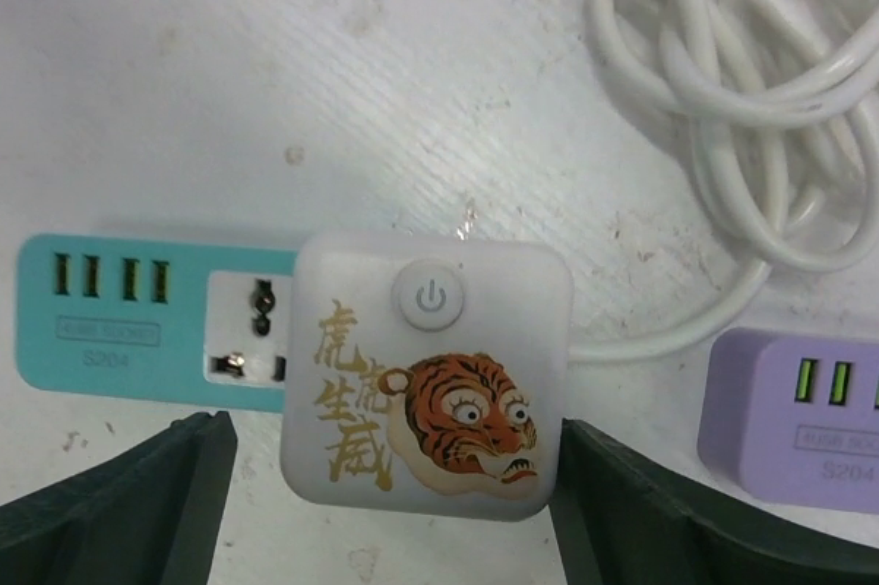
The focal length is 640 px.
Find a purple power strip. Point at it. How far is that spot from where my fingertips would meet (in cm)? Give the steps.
Where the fingertips would meet: pixel (384, 427), depth ≈ 14.9 cm
Purple power strip: pixel (847, 424), depth ≈ 17.8 cm
Forward = object depth − fingertip depth = 17.8 − 14.9 = 2.9 cm
Right of the fingertips ≈ 13.1 cm
Down from the fingertips ≈ 0.3 cm
Distance = √(forward² + right² + down²) = √(2.9² + 13.1² + 0.3²) = 13.4 cm
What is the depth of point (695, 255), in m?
0.206
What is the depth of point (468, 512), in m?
0.126
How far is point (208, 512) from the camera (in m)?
0.136
